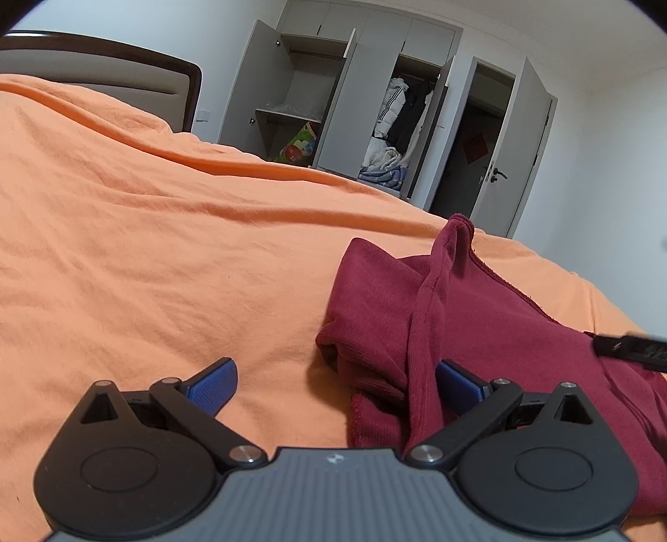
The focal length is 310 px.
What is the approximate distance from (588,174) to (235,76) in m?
3.116

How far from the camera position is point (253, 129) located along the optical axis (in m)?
2.758

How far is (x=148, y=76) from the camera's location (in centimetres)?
117.6

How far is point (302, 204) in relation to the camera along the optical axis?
370 millimetres

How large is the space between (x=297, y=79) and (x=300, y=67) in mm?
158

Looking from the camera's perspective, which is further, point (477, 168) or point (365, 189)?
point (477, 168)

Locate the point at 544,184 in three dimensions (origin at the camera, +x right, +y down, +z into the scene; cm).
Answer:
(188.1, -94.4, 227.4)

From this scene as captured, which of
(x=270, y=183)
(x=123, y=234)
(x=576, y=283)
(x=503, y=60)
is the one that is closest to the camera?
(x=123, y=234)

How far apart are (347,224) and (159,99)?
1.759m

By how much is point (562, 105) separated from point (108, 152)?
3.284m

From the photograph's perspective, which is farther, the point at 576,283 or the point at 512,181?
the point at 512,181

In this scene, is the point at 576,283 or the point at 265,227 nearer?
the point at 265,227

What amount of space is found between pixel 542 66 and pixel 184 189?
3.256m

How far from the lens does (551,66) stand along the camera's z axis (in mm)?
1821

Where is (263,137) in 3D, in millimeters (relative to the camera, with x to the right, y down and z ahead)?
(-800, -1605, 2970)

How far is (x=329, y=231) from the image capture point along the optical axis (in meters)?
0.327

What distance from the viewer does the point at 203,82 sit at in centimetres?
183.9

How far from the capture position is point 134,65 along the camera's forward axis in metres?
1.050

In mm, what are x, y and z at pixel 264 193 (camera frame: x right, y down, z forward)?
(-95, -121, 377)

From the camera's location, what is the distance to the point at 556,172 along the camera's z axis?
2.199m

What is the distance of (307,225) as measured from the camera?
0.326 metres

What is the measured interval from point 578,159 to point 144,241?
3153 millimetres

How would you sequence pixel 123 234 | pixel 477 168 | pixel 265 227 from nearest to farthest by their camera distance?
pixel 123 234, pixel 265 227, pixel 477 168
